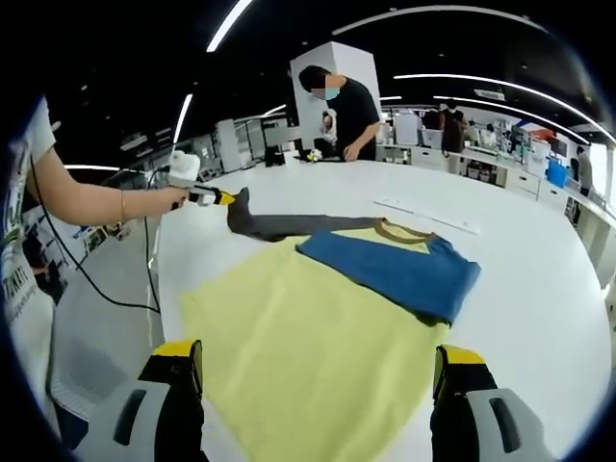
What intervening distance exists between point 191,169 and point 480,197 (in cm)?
84.2

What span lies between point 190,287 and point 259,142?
5390mm

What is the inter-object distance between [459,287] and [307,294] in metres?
0.218

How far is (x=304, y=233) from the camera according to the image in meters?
0.431

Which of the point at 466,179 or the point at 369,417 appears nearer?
the point at 369,417

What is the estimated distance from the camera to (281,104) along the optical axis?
13.899 feet

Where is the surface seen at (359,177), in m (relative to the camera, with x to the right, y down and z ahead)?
(0.181, -0.293, 0.785)

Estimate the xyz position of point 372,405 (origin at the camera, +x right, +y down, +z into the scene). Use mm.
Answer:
(51, 141, 138)

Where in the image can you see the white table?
(538, 260)

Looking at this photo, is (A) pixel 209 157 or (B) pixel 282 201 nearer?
(B) pixel 282 201

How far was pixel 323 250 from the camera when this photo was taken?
1.194 feet

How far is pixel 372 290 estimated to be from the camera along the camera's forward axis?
0.888 ft

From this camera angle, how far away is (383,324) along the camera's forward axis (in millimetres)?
211

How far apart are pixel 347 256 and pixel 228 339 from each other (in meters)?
0.226

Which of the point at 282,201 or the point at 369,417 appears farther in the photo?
the point at 282,201

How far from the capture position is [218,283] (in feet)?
1.076

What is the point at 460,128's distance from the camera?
4.942 ft

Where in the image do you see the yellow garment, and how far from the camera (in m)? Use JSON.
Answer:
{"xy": [308, 337], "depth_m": 0.218}

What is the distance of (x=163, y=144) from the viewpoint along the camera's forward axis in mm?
3764
